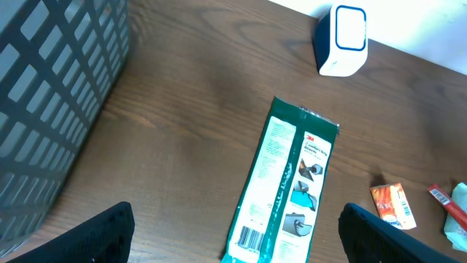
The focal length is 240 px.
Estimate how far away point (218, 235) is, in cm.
36.4
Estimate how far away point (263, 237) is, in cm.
37.0
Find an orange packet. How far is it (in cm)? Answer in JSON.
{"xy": [388, 193], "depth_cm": 41.4}
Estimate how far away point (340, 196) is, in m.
0.434
